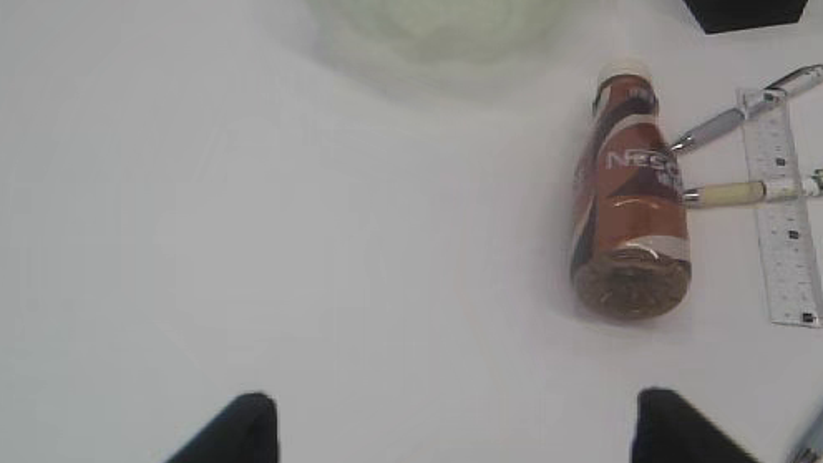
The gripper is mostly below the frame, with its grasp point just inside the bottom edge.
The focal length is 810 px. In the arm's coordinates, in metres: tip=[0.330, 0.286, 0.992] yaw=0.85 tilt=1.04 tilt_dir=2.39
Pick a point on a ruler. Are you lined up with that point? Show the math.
Ruler: at (784, 229)
Where the gripper would land if lowered vertically: below the picture
Gap right in the picture ≈ 0.195 m
Gap up in the picture ≈ 0.235 m
Picture right, in the arm's axes = (cos(yaw), sin(yaw)) = (cos(0.85), sin(0.85)) = (0.660, 0.751)
Picture up, in the arm's axes = (-sin(yaw), cos(yaw)) = (-0.751, 0.660)
Move = gap right × picture right + gap up × picture up = 0.195 × (0.660, 0.751) + 0.235 × (-0.751, 0.660) = (-0.048, 0.302) m
Target = tip + move = (0.330, 0.286) + (-0.048, 0.302) = (0.282, 0.588) m
Length of the move = √((-0.048)² + 0.302²) = 0.306 m
Lined up (within 0.02 m)? 0.306 ≥ 0.02, so no
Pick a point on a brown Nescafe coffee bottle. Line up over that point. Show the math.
Brown Nescafe coffee bottle: at (629, 241)
Where the gripper would land if lowered vertically: below the picture
Gap right in the picture ≈ 0.091 m
Gap up in the picture ≈ 0.183 m
Picture right, in the arm's axes = (cos(yaw), sin(yaw)) = (cos(0.85), sin(0.85)) = (0.660, 0.751)
Picture up, in the arm's axes = (-sin(yaw), cos(yaw)) = (-0.751, 0.660)
Move = gap right × picture right + gap up × picture up = 0.091 × (0.660, 0.751) + 0.183 × (-0.751, 0.660) = (-0.077, 0.189) m
Target = tip + move = (0.330, 0.286) + (-0.077, 0.189) = (0.253, 0.475) m
Length of the move = √((-0.077)² + 0.189²) = 0.204 m
Lined up to begin with (within 0.02 m)? 0.204 ≥ 0.02, so no
